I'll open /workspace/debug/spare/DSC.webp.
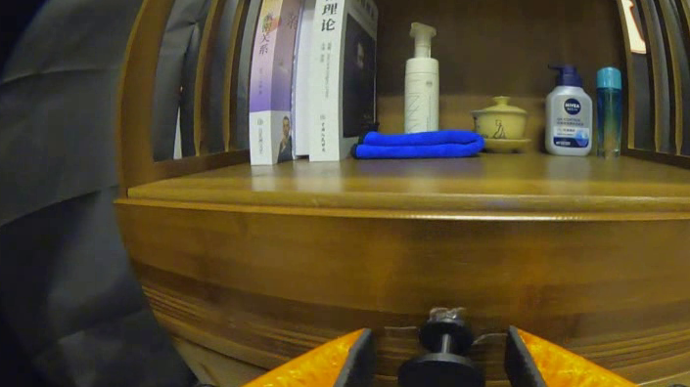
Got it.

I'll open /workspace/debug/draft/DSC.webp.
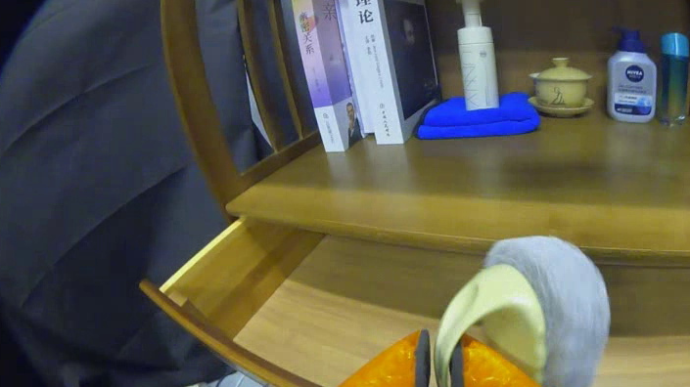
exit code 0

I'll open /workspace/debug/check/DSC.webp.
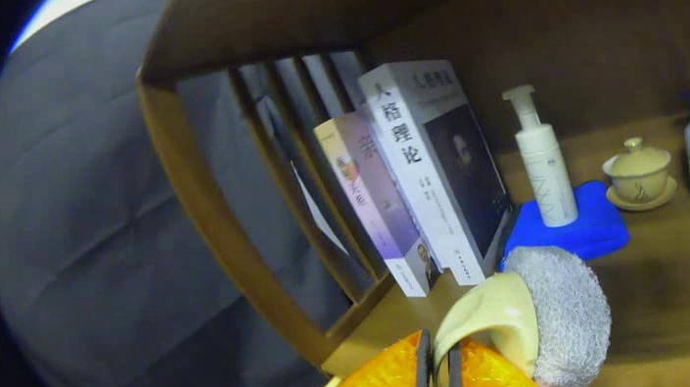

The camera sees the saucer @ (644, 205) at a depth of 22.3 cm.
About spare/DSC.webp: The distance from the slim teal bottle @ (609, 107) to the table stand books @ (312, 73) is 36.6 cm.
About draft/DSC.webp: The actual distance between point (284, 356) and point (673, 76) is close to 54.4 cm.
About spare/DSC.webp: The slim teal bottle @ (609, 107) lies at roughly 29.2 cm from the camera.
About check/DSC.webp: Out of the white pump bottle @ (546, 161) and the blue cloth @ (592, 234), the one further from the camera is the white pump bottle.
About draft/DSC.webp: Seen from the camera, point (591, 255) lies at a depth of 12.9 cm.
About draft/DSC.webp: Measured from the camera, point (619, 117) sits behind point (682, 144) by 8.7 cm.
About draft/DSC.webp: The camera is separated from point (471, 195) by 21.2 cm.
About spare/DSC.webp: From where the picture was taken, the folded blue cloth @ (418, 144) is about 32.2 cm away.
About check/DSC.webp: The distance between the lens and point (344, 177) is 31.7 cm.
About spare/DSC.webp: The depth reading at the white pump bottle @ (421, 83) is 36.0 cm.
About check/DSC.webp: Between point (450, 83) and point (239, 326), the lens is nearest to point (450, 83).
